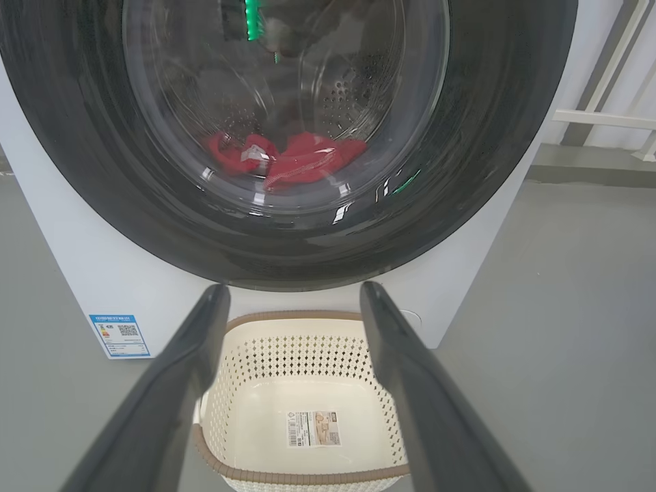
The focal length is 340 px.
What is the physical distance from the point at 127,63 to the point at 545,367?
85.4 cm

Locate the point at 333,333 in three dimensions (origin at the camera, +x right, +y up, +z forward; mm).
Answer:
(9, -138, 528)

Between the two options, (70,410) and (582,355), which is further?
(582,355)

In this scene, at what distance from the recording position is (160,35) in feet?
1.017

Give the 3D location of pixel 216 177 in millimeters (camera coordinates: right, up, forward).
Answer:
(-130, 80, 383)

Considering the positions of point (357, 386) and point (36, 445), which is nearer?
point (36, 445)

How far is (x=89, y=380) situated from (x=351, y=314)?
1.374ft

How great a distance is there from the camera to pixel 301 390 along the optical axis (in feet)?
1.786

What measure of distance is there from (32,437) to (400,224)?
56.1 centimetres

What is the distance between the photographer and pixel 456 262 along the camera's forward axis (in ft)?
1.535

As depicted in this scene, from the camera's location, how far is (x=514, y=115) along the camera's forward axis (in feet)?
1.120

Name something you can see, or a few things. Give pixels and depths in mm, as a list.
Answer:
- basket (280, 354): 534 mm
- washer (83, 272): 402 mm
- blue sticker (119, 335): 471 mm
- label (312, 428): 501 mm

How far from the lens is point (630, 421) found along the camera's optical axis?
0.633m

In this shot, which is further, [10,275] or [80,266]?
[10,275]

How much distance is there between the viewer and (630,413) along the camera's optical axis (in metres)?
0.650

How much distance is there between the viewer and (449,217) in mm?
401

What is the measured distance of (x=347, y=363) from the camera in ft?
1.834

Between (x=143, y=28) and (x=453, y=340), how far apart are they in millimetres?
711
